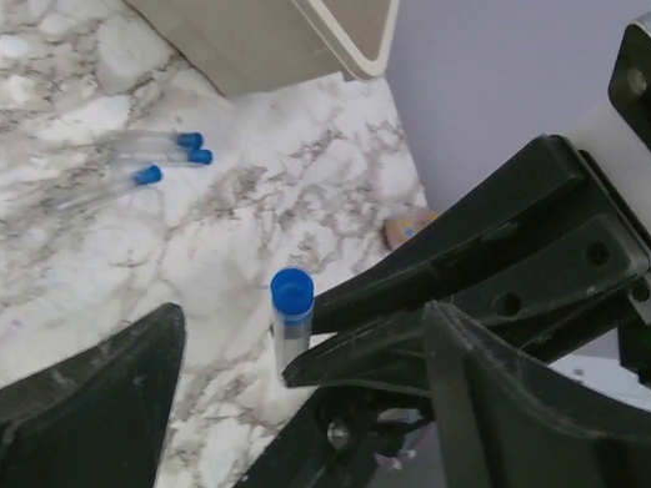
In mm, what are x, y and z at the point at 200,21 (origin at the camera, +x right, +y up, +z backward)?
(-89, 158, -385)

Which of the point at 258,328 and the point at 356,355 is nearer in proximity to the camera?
the point at 356,355

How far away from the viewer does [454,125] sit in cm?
72.8

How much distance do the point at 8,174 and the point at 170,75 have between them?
15.5 cm

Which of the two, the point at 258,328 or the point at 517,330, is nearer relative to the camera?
the point at 517,330

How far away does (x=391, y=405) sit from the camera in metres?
0.558

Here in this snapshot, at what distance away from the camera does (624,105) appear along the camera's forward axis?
18.9cm

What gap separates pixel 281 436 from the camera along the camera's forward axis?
0.468 meters

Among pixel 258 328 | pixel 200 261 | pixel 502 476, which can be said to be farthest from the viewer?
pixel 258 328

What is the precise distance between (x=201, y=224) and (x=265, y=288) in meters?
0.087

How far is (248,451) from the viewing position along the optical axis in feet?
1.437

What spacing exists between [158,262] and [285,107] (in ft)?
0.726

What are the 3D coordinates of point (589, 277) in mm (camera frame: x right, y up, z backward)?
(85, -11, -173)

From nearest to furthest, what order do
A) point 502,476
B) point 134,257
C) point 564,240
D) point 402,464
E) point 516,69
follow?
point 502,476, point 564,240, point 134,257, point 402,464, point 516,69

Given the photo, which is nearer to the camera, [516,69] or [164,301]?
[164,301]

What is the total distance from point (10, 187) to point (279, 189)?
24.1cm

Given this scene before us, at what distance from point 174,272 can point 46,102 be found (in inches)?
5.59

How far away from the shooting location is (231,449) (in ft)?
1.392

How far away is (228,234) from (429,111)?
0.400 metres

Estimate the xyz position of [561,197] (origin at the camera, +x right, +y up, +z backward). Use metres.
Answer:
(0.084, 0.016, -0.190)

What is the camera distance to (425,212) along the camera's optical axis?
28.87 inches

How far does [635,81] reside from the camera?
177 millimetres

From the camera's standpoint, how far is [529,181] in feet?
0.626
